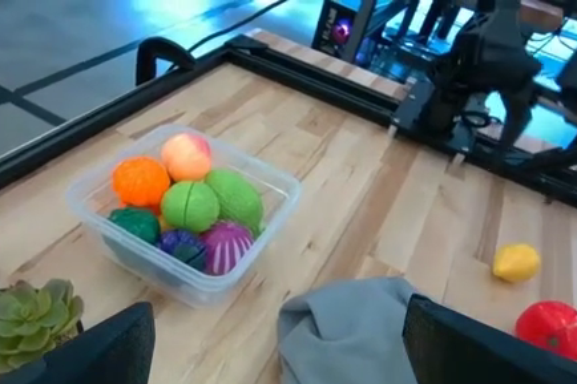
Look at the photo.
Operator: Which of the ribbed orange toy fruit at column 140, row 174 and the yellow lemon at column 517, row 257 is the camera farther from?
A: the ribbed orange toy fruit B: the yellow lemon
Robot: B: the yellow lemon
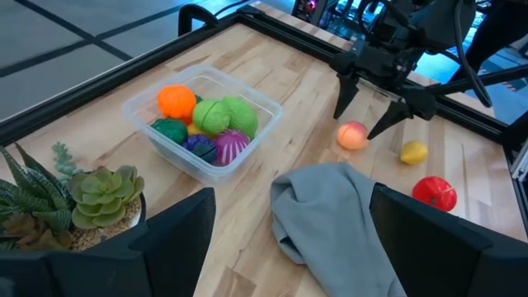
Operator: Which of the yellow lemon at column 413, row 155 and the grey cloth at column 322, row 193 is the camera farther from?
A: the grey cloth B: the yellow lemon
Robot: B: the yellow lemon
